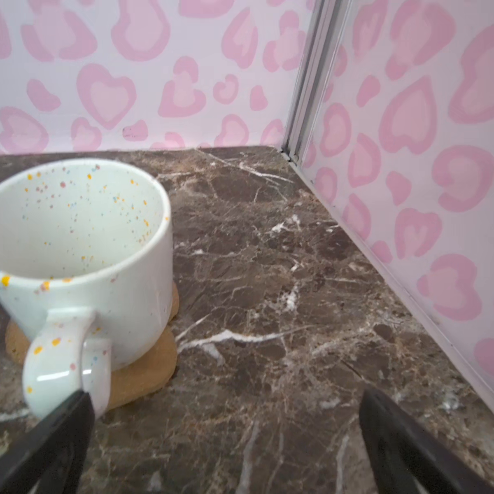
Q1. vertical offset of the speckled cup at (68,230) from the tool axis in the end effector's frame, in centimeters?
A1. For the arm to point straight at the speckled cup at (68,230), its up/down shift in the end effector's frame is 2.6cm up.

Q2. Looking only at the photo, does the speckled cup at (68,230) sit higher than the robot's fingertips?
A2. Yes.

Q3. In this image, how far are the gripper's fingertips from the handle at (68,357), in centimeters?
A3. That's about 5.3cm.

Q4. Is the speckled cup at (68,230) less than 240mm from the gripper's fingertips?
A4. Yes.

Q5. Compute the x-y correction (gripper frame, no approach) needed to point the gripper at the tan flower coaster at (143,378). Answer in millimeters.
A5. Aligning the claw with the tan flower coaster at (143,378) in the gripper frame takes 50mm to the left and 62mm down.

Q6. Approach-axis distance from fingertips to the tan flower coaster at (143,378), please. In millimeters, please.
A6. 62mm or so.

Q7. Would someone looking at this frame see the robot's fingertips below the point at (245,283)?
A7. Yes.

